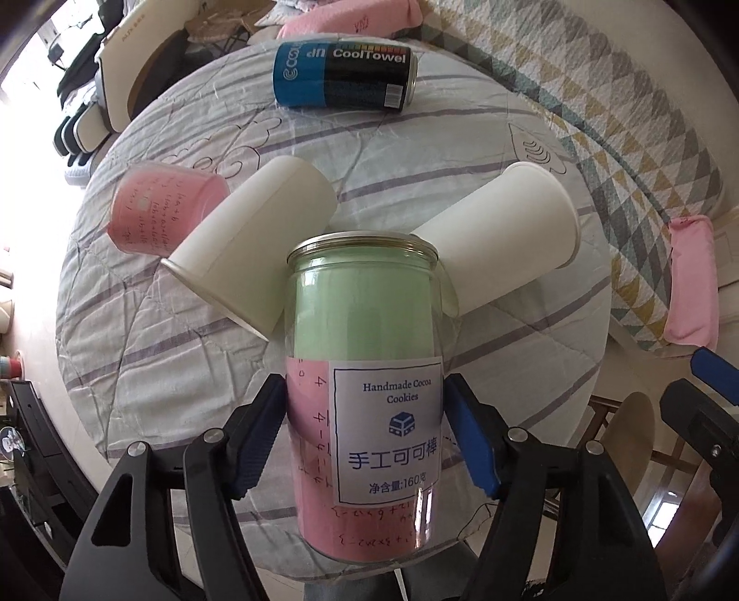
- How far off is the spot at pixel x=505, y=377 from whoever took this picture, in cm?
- Its depth is about 16.6 centimeters.
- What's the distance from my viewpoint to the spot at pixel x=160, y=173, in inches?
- About 5.1 inches from the camera.
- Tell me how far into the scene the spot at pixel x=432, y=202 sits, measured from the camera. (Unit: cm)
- 18.8 centimeters, roughly.
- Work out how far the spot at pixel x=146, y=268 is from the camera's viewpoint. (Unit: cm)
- I'd say 17.1 centimeters.
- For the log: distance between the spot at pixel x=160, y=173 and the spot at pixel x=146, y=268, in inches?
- Just about 3.1 inches.
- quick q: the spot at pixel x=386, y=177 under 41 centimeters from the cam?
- yes
